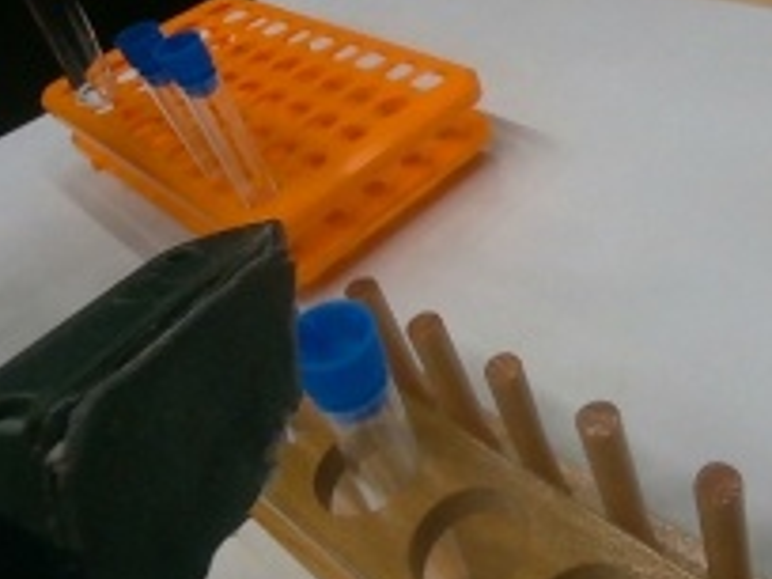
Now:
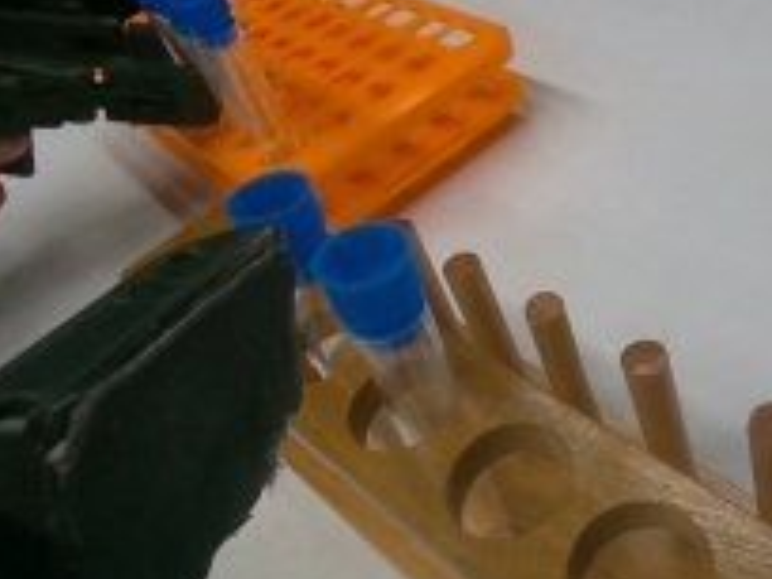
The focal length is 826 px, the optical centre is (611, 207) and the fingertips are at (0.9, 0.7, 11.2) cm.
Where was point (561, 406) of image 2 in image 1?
[518, 470]
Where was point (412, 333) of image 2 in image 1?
[373, 406]
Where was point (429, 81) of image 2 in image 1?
[401, 123]
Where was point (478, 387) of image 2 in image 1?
[439, 451]
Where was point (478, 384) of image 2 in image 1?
[439, 448]
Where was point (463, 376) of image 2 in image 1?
[425, 440]
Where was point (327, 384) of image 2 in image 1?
[294, 448]
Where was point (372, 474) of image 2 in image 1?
[337, 538]
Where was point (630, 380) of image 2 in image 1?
[585, 439]
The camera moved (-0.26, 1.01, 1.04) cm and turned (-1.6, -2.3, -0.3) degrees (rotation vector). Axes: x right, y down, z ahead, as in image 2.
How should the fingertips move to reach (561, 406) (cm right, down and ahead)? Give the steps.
In image 1: (518, 470)
Lens distortion: small
Corrected for the turn = (518, 470) rotated by (1.6, 2.3, 0.3) degrees = (551, 443)
Disparity in y = 443 - 406 = 37 px
Pixels from centre = 443 - 207 = 236 px
Depth = (focal length × move down - pixels from centre × move ahead) / disparity = (826 × 1.01 - 236 × 1.04) / 37 = (834.26 - 245.44) / 37 = 588.82 / 37 = 15.9 cm
Right of the camera = (x - centre x) × depth / focal length = (561 - 611) × 15.9 / 826 = -1.0 cm
Down from the camera = (y - centre y) × depth / focal length = (406 - 207) × 15.9 / 826 = 3.8 cm
Offset = (right, down, depth) - fingertips = (-1.0, 3.8, 15.9) - (0.9, 0.7, 11.2) = (-1.9, 3.1, 4.7) cm
Between the fingers? no
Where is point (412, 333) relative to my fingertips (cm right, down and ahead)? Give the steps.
In image 1: (373, 406)
Lens distortion: small
Corrected for the turn = (373, 406) rotated by (1.6, 2.3, 0.3) degrees = (409, 379)
Disparity in y = 379 - 333 = 46 px
Pixels from centre = 379 - 207 = 172 px
Depth = (focal length × move down - pixels from centre × move ahead) / disparity = (826 × 1.01 - 172 × 1.04) / 46 = (834.26 - 178.88) / 46 = 655.38 / 46 = 14.2 cm
Right of the camera = (x - centre x) × depth / focal length = (412 - 611) × 14.2 / 826 = -3.4 cm
Down from the camera = (y - centre y) × depth / focal length = (333 - 207) × 14.2 / 826 = 2.2 cm
Offset = (right, down, depth) - fingertips = (-3.4, 2.2, 14.2) - (0.9, 0.7, 11.2) = (-4.3, 1.5, 3.0) cm
Between the fingers? no
